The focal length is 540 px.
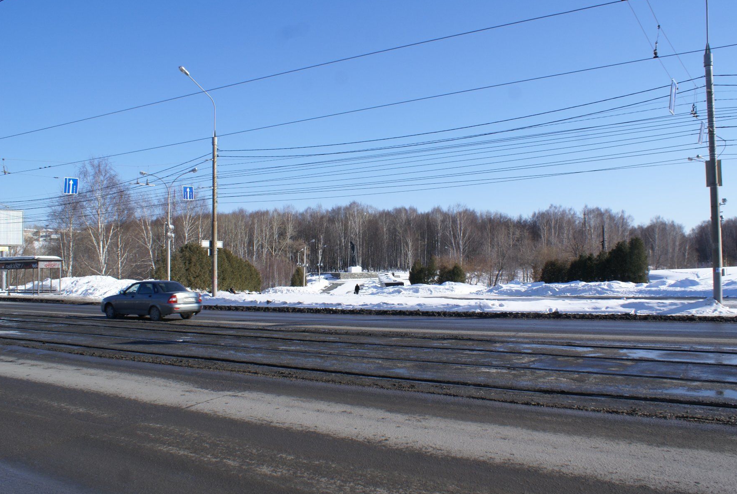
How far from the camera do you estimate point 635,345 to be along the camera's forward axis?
11956 millimetres

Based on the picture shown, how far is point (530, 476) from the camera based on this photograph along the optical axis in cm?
469

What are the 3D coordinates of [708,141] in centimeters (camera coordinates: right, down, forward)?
(1304, -405, 2054)

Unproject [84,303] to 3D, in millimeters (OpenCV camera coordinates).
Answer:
(-17671, 3535, 33473)

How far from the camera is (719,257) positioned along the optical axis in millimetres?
20098

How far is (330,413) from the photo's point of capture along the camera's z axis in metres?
6.82

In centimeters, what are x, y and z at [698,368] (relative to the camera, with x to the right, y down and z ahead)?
(564, 207, 916)

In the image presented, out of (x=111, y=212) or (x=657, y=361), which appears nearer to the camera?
(x=657, y=361)

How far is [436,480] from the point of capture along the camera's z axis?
15.3 ft

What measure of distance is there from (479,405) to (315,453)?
260 centimetres

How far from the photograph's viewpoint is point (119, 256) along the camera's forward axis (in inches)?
2164

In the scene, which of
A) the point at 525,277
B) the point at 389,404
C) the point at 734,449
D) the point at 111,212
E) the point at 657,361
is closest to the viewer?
the point at 734,449

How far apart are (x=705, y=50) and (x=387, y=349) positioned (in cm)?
1805

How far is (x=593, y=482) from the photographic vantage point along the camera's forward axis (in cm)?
453

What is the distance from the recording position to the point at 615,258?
1854 inches

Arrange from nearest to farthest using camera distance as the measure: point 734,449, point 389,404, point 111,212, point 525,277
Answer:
point 734,449, point 389,404, point 111,212, point 525,277

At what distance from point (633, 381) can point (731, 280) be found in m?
35.9

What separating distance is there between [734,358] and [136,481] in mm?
10313

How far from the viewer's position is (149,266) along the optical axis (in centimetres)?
6733

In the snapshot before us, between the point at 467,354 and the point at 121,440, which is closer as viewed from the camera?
the point at 121,440

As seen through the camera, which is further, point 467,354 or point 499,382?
point 467,354

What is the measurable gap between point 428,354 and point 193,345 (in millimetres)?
5870

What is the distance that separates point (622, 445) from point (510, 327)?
1124cm
